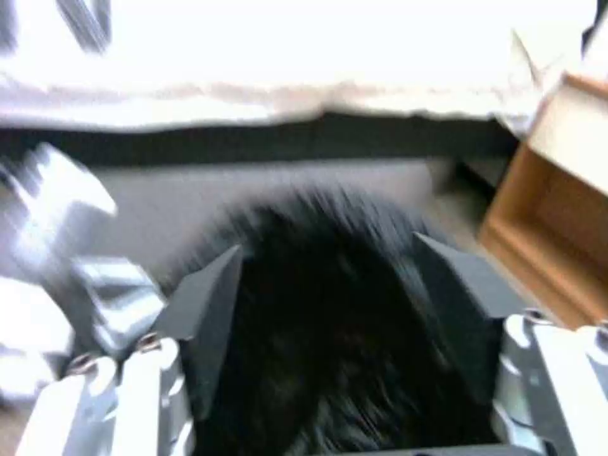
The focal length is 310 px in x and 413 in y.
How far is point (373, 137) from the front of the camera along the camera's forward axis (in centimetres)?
72.8

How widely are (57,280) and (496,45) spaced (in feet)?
2.71

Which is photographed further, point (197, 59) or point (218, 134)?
point (218, 134)

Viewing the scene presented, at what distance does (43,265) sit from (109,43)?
0.27 meters

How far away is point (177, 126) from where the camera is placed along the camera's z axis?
50.2cm

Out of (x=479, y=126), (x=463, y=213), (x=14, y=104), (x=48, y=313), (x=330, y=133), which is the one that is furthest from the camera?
(x=463, y=213)

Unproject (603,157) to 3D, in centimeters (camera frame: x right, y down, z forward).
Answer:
(73.1, -12.3, 75.4)

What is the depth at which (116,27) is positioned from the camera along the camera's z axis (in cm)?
35.1

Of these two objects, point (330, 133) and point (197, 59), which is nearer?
point (197, 59)

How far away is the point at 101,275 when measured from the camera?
0.20m

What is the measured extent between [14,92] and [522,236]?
48.25 inches

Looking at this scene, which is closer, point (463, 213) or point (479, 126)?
point (479, 126)

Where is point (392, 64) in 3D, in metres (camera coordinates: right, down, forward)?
(0.161, -0.218, 0.564)

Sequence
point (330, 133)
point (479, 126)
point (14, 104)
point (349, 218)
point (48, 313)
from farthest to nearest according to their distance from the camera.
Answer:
1. point (479, 126)
2. point (330, 133)
3. point (14, 104)
4. point (349, 218)
5. point (48, 313)

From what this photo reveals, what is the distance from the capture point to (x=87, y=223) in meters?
0.18

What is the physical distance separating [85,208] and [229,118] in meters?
0.39

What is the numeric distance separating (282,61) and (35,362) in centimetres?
40.2

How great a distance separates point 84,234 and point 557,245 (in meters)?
1.27

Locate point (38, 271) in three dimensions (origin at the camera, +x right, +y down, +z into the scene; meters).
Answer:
(-0.140, 0.018, 0.163)

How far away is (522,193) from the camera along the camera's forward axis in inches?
39.83

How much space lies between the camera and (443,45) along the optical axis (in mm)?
615

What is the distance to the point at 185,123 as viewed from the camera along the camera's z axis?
50.5 centimetres

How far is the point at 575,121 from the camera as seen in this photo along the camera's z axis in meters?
0.80
